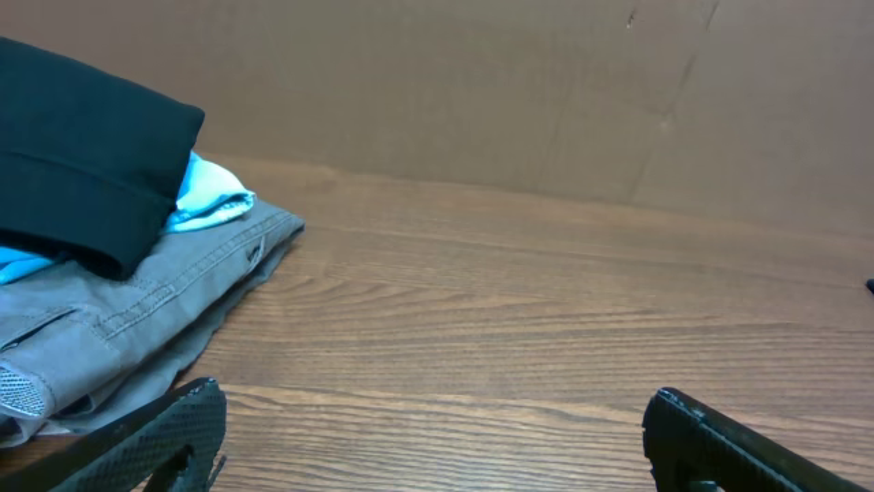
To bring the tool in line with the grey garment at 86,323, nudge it left.
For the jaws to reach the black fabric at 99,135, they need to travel 8.6 inches left, 0.5 inches up and 8.5 inches forward.
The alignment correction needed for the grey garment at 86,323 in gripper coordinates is 6.8 inches left and 2.2 inches down.
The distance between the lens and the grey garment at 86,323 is 8.5 inches.
